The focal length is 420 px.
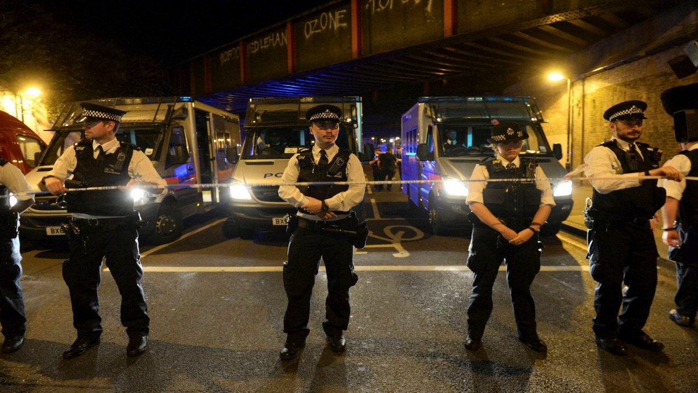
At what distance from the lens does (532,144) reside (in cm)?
766

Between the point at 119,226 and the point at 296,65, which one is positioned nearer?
the point at 119,226

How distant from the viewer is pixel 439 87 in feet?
59.2

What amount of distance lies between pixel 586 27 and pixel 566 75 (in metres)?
2.78

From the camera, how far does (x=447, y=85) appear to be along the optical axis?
58.5 ft

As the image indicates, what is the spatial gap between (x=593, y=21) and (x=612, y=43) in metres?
1.49

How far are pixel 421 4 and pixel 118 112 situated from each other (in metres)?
9.82

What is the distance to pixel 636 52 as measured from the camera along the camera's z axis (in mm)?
10062

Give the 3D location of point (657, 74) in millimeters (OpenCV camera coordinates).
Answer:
(6935, -2745, 9406)

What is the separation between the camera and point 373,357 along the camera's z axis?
10.6 ft

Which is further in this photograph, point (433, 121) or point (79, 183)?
point (433, 121)

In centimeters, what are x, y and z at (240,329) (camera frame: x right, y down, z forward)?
(-97, 119, 375)

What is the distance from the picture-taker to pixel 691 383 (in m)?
2.79

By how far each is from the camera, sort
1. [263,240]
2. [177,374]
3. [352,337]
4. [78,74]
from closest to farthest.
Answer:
1. [177,374]
2. [352,337]
3. [263,240]
4. [78,74]

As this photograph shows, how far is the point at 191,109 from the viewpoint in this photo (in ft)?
26.7

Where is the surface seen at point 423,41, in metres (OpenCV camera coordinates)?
(2.02, -4.23, 11.40)

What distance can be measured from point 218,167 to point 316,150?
695 centimetres

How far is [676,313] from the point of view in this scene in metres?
3.75

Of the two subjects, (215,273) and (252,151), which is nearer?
(215,273)

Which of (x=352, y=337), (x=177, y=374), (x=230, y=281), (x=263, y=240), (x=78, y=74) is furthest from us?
(x=78, y=74)

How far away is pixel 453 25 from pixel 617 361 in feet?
31.3

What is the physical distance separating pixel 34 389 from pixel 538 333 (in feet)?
12.6

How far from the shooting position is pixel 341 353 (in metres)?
3.31
